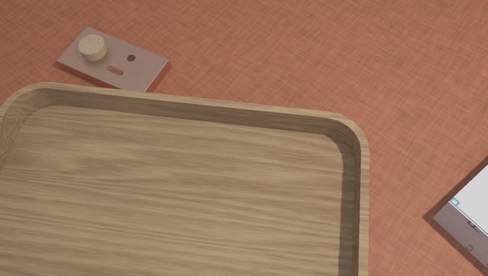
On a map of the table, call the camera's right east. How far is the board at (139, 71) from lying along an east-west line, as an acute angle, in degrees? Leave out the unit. 28
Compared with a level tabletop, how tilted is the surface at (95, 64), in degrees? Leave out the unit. 0
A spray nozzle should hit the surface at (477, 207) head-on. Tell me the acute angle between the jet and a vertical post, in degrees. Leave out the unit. 0
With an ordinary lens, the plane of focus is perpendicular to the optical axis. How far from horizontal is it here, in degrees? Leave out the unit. 29
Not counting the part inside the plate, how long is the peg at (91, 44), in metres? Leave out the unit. 0.01
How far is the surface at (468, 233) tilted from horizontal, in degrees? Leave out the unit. 90
